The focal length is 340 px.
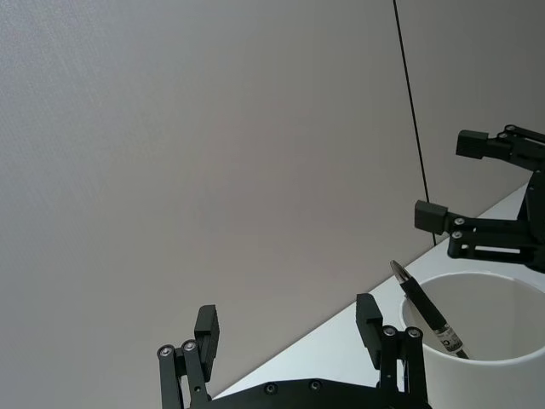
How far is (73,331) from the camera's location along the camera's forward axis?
0.282 m

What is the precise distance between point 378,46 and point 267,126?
175 millimetres

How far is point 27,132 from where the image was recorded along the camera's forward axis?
0.249 m

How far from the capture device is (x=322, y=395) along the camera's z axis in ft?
0.410

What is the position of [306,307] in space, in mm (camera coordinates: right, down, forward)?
(38, 127, 397)

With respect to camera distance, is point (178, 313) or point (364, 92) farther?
point (364, 92)

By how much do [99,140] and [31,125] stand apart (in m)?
0.046

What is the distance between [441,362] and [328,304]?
0.744 feet

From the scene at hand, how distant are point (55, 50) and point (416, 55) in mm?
393

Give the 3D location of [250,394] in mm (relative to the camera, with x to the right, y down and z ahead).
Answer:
(-9, 74, 127)

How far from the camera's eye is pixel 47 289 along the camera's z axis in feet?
0.880

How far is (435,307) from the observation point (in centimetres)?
23.5

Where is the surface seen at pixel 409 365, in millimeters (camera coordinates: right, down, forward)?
(58, 71, 143)

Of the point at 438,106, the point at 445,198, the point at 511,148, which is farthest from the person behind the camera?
the point at 445,198

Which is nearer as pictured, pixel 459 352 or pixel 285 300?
pixel 459 352

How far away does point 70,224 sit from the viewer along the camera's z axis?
27.0 cm

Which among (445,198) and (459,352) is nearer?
(459,352)

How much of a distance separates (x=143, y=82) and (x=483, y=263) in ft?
1.470

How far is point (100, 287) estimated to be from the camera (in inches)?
11.33

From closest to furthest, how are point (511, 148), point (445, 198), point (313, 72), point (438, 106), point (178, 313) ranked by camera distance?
point (511, 148) < point (178, 313) < point (313, 72) < point (438, 106) < point (445, 198)

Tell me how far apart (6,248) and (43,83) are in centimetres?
12.8

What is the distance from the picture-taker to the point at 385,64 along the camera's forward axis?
0.402 m

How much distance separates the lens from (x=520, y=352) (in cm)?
22.6
